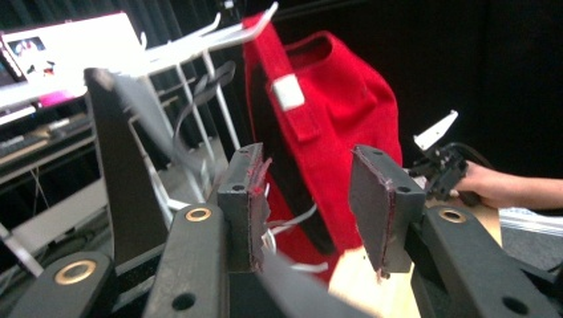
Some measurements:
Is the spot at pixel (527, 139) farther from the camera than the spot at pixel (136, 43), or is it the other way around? the spot at pixel (136, 43)
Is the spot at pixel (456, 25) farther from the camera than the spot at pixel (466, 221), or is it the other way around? the spot at pixel (456, 25)
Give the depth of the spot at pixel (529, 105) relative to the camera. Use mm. Approximately 1082 mm.
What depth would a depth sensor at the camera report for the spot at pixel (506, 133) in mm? Estimated at 1171 mm.
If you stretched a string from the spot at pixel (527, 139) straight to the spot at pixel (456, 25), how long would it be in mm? It's about 546 mm.
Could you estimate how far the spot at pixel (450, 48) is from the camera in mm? 1110 mm.
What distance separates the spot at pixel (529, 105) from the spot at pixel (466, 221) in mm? Straight line: 1370 mm.
